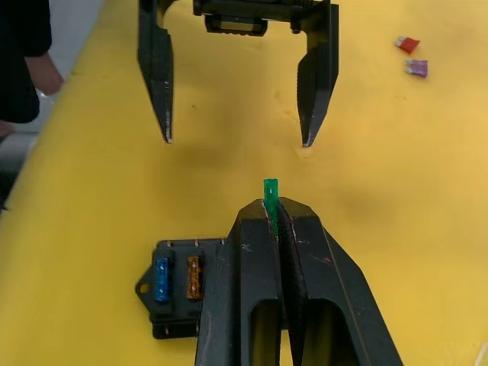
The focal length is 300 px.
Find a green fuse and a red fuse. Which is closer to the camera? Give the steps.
Green fuse: pixel (271, 196), depth ≈ 9.5 cm
Red fuse: pixel (409, 43), depth ≈ 28.6 cm
Depths: 9.5 < 28.6
Closer to the camera: green fuse
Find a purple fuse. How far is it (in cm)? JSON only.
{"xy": [415, 69], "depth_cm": 27.4}
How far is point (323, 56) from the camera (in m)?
0.15
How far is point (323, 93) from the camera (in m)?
0.15
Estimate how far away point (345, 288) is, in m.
0.06
